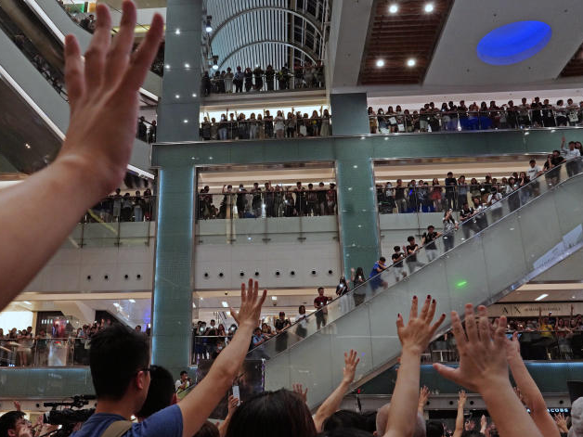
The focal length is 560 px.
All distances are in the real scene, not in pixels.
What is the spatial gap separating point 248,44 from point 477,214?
15491 mm

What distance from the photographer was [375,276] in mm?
10311

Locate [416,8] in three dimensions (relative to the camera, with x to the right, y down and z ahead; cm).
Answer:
(334, -568, 1594)

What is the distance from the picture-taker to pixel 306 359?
31.1ft

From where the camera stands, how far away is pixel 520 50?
1766 centimetres

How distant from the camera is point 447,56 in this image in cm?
1761

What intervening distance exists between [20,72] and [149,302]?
799 centimetres

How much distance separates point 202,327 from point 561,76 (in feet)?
45.8

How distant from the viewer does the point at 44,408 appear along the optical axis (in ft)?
44.1

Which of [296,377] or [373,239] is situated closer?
[296,377]

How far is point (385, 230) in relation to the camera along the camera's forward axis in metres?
16.8

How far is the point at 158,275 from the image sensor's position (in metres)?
15.8

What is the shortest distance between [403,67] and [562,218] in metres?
8.85

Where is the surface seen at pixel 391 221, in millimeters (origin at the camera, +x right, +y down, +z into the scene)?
(2876, 95, 16876)

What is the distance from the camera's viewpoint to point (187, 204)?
654 inches

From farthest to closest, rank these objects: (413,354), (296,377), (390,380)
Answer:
(390,380) → (296,377) → (413,354)

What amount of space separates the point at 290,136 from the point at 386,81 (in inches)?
147

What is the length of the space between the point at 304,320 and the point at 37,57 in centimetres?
1122

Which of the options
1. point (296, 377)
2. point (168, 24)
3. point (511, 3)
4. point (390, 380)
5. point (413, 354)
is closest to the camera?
point (413, 354)

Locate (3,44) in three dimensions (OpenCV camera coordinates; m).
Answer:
(-6.95, -4.20, 13.10)

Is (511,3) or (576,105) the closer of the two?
(511,3)

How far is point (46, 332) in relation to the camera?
52.9 feet

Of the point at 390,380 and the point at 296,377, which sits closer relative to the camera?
the point at 296,377
